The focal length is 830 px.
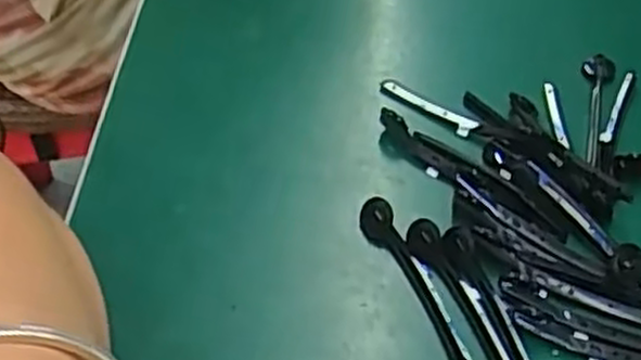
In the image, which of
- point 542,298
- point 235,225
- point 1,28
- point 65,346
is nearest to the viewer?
point 65,346

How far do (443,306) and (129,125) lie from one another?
5.85 inches

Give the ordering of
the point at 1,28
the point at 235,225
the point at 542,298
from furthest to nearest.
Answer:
1. the point at 1,28
2. the point at 235,225
3. the point at 542,298

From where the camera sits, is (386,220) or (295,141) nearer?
(386,220)

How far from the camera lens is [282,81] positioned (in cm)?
35.6

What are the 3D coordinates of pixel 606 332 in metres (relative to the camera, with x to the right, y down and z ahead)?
(0.098, 0.052, 0.273)

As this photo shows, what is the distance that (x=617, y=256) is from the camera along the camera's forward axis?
28.5cm

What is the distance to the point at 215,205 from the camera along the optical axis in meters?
0.327

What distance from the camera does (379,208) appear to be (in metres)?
0.304

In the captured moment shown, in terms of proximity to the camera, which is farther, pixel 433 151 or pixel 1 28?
pixel 1 28

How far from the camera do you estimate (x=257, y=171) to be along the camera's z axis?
1.080ft

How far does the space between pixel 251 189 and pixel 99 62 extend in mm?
441

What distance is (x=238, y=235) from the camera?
0.324 meters

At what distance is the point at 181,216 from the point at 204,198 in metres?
0.011

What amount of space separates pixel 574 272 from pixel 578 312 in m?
0.016

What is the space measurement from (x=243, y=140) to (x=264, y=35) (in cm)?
6.9

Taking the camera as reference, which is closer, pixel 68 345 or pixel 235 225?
pixel 68 345

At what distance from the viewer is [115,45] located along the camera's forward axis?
714mm

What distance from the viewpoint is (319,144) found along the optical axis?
0.336 m

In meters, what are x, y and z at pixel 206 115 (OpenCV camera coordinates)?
(-0.045, -0.026, 0.343)

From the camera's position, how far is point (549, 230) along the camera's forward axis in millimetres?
301

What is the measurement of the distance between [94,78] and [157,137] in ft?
1.393

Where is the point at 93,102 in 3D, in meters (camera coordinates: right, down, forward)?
(-0.198, -0.068, 0.759)
